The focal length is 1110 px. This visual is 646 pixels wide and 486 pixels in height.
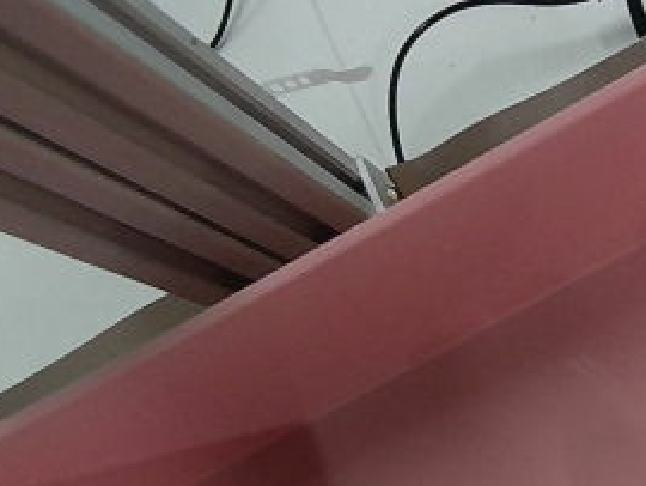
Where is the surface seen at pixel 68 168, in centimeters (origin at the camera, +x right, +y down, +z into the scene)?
(-5.8, -1.7, 26.7)

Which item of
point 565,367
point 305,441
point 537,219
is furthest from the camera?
point 305,441

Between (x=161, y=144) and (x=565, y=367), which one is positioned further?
(x=565, y=367)

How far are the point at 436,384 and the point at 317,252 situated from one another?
4.05 inches

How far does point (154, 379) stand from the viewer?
1.025 feet

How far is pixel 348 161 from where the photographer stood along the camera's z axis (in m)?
0.367

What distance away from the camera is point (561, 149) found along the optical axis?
274 mm

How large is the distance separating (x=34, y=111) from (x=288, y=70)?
32.2cm

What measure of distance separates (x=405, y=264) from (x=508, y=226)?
0.030 m

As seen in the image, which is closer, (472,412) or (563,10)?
(472,412)

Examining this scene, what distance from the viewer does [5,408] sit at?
1.444 feet

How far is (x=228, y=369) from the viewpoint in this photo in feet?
1.062

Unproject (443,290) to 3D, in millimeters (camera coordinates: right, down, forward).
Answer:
(36, 14, 327)

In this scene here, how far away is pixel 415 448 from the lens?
367 mm

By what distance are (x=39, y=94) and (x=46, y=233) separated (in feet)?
0.200

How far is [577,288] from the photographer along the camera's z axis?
356 millimetres

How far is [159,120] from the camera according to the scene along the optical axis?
0.882ft

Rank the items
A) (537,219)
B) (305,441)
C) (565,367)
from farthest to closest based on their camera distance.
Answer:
(305,441)
(565,367)
(537,219)

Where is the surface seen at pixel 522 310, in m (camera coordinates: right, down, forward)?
(0.066, 0.022, 0.362)

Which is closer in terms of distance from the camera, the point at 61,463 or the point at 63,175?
the point at 63,175

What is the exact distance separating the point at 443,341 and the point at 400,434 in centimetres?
3.4

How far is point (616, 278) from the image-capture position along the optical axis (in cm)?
35.1

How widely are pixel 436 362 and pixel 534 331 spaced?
35 mm
